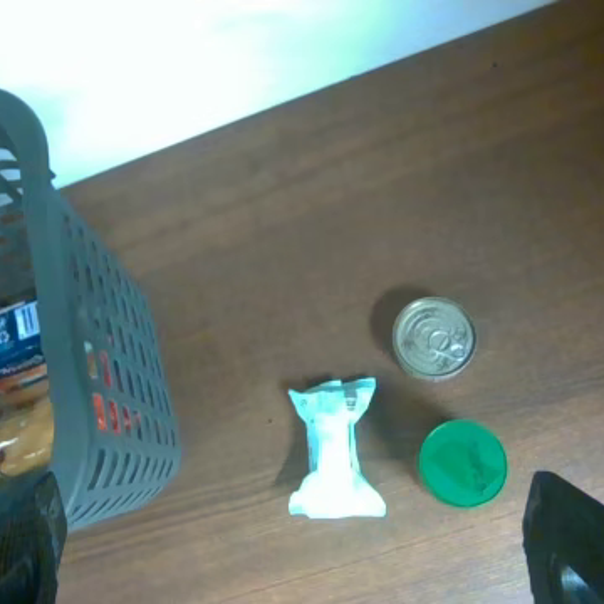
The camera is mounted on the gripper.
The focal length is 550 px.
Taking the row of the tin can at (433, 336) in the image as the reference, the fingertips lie below it.
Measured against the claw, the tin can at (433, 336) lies right.
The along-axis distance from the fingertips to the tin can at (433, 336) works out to 14.5 inches.
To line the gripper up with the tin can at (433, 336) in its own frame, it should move 4.8 inches right and 6.5 inches down.
